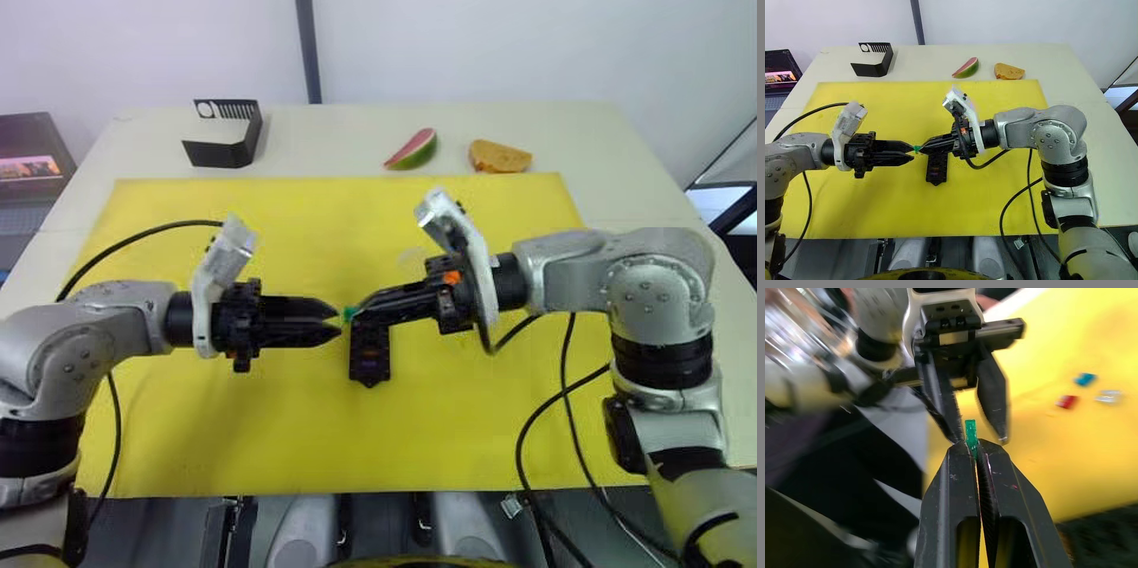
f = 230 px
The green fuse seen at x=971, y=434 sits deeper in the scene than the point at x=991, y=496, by 3 centimetres.
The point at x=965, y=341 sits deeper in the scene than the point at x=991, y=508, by 9 centimetres.
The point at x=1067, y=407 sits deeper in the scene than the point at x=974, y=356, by 10 centimetres.
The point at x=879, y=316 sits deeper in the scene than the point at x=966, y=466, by 16 centimetres.
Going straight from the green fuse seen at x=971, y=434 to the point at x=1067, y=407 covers 21 centimetres.
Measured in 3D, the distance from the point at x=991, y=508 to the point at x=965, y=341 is 12 centimetres.
